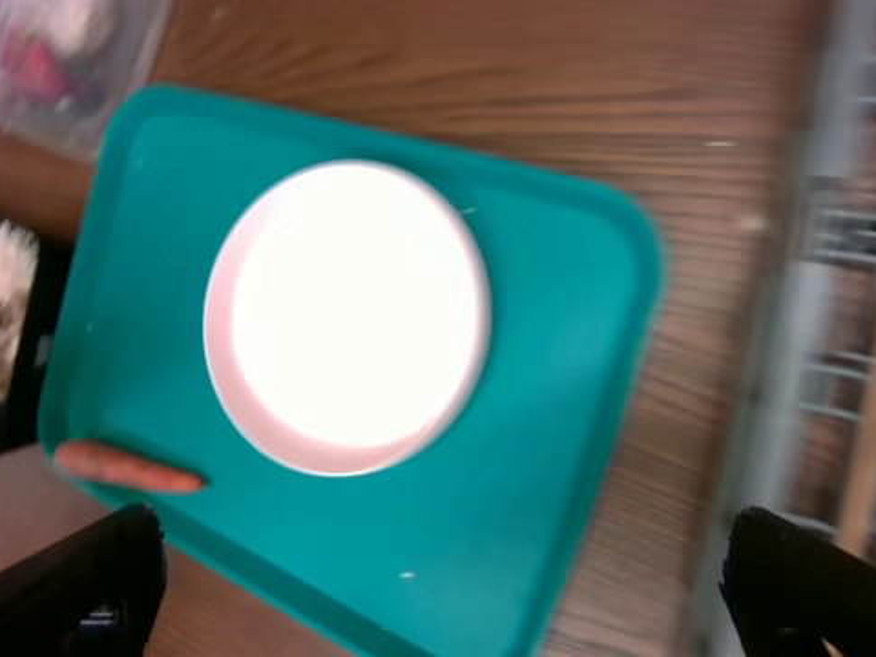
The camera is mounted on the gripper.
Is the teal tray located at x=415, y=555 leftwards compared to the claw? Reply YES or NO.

YES

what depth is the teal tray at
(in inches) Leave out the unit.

14.0

